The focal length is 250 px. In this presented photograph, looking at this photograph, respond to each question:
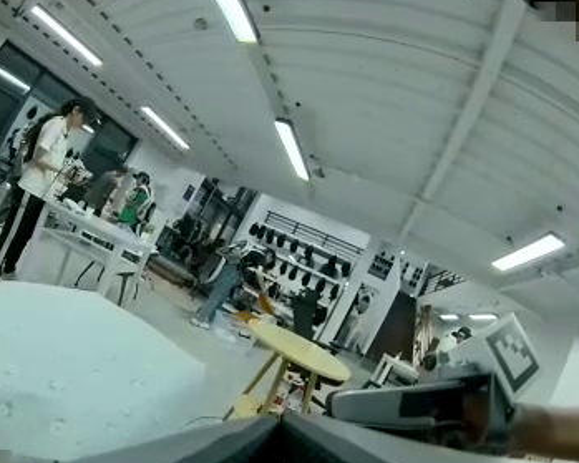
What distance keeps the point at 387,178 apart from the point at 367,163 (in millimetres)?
342

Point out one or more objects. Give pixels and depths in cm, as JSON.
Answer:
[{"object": "tablecloth", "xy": [62, 372], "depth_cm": 27.4}]

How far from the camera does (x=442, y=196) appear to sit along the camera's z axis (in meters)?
3.005

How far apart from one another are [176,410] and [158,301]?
3.053 metres

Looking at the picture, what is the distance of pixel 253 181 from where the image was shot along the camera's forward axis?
15.954 feet

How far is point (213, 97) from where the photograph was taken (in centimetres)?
343.1

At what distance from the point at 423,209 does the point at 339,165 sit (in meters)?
1.376

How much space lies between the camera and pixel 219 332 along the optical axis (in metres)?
2.772

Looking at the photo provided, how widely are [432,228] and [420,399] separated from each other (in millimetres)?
4237

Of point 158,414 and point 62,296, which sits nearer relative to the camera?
point 158,414

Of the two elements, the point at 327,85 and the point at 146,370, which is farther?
the point at 327,85

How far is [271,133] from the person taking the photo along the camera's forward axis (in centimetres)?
375.4

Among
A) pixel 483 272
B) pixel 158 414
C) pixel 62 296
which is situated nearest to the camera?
pixel 158 414

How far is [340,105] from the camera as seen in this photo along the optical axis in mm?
2619

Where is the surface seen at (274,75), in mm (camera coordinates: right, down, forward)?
(-141, -1686, 2608)

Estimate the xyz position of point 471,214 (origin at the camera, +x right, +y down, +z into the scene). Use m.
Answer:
(2.332, -0.314, 2.919)

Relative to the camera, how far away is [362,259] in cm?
429.6

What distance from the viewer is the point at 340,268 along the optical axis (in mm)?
4044
